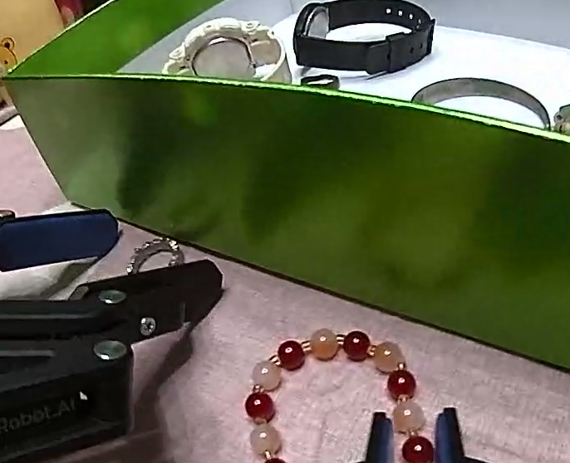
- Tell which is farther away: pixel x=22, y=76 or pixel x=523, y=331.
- pixel x=22, y=76
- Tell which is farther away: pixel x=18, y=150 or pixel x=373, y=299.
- pixel x=18, y=150
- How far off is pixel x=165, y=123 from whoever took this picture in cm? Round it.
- 14 centimeters
